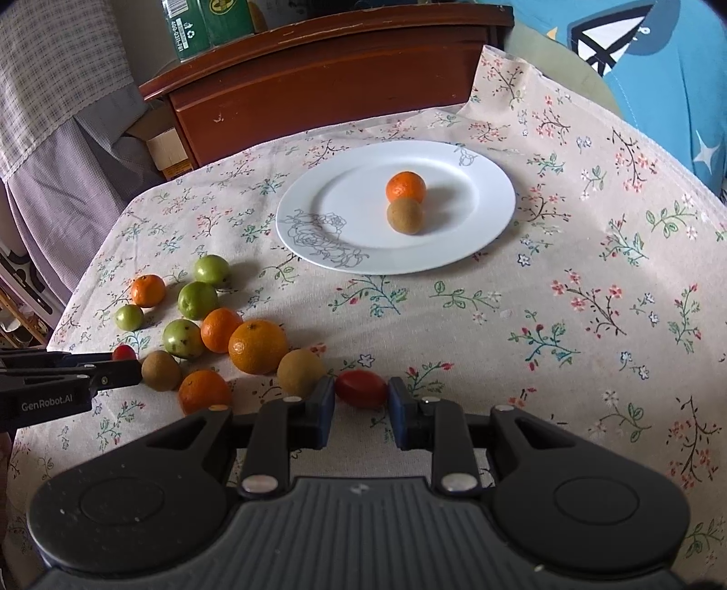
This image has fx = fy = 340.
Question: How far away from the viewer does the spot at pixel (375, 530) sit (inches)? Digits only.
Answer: 1.8

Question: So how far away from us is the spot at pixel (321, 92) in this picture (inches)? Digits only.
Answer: 14.7

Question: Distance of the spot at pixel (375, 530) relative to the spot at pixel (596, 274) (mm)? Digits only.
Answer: 232

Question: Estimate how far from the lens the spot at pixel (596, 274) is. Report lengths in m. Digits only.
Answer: 0.197

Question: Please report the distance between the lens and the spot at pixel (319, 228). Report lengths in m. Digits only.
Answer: 0.271

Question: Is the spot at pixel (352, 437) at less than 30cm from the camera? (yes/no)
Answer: yes

